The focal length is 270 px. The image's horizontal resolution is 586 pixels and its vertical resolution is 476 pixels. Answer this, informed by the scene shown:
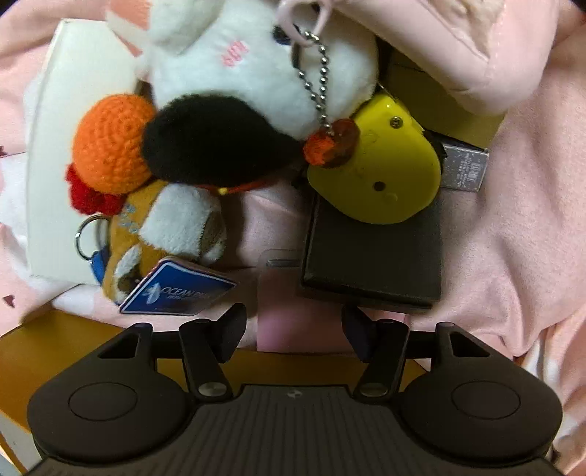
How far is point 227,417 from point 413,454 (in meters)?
0.04

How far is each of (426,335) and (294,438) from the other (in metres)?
0.07

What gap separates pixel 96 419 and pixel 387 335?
92 mm

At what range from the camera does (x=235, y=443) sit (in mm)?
41

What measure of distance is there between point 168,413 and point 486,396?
7.3cm

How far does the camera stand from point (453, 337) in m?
0.08

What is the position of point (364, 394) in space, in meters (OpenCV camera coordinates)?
(0.016, 0.036, 0.057)

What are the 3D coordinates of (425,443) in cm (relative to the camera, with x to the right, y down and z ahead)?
(2.5, 3.9, 3.8)

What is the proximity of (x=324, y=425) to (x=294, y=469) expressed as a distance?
1.3 cm

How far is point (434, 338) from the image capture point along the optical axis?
0.284 feet

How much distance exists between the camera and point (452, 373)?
0.06m

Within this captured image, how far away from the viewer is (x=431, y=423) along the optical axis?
0.138 ft

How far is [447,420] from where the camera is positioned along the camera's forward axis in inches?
1.65

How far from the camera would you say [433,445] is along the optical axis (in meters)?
0.04

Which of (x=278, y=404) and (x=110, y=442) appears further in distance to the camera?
(x=278, y=404)

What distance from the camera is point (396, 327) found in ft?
0.32

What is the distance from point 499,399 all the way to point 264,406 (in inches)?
2.23

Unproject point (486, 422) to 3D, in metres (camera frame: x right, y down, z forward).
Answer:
(0.041, 0.038, 0.038)

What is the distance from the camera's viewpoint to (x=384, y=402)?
0.06 m
